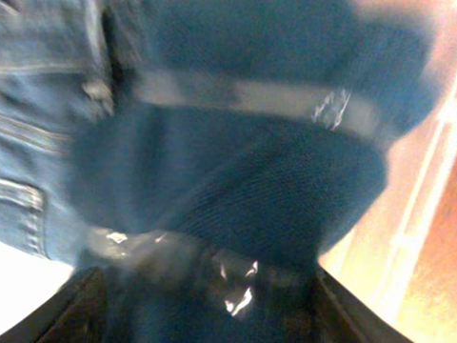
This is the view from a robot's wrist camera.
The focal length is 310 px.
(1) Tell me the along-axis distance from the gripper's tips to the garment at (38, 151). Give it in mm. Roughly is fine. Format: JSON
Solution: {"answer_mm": 105}
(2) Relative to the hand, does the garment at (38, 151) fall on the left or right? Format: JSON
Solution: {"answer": "left"}
